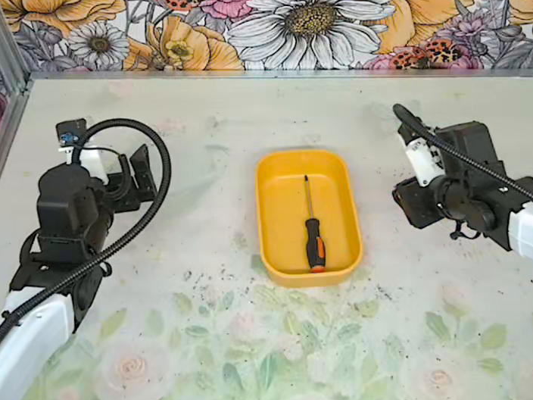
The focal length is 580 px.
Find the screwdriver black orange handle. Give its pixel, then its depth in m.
(316, 256), 0.936 m
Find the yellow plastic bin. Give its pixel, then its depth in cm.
(285, 204), 104.4 cm
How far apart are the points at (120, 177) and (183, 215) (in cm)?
28.2
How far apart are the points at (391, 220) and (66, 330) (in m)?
0.60
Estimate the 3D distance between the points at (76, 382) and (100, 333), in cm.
7.5
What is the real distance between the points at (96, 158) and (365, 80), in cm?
69.1
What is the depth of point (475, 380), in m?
0.84
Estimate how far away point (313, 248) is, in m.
0.95
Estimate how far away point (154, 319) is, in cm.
90.1
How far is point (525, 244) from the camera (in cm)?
61.0
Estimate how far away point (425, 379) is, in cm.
84.2
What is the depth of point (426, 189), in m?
0.80
